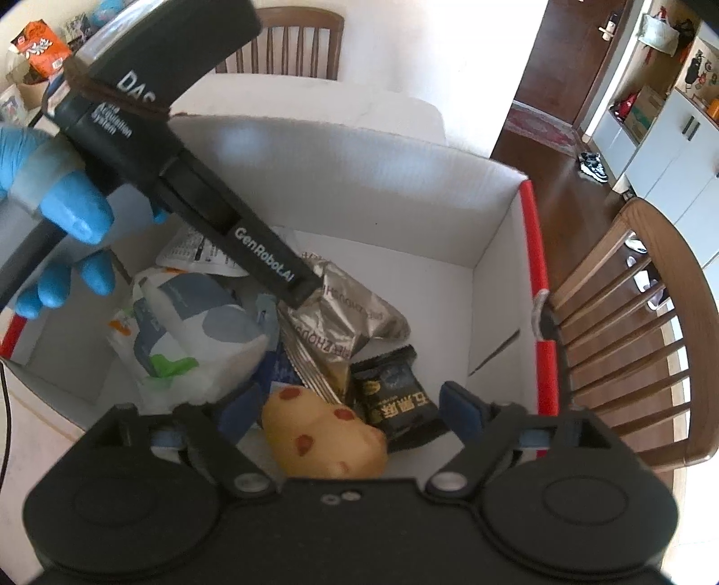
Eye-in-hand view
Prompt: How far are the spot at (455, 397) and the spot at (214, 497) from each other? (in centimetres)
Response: About 8.9 cm.

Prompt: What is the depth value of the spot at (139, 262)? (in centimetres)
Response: Somewhere near 22.6 cm.

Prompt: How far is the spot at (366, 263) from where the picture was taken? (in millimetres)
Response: About 275 mm.

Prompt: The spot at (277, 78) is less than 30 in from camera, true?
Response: Yep.

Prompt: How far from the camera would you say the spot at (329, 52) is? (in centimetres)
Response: Depth: 86.3 cm.

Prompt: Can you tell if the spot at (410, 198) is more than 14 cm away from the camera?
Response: Yep.

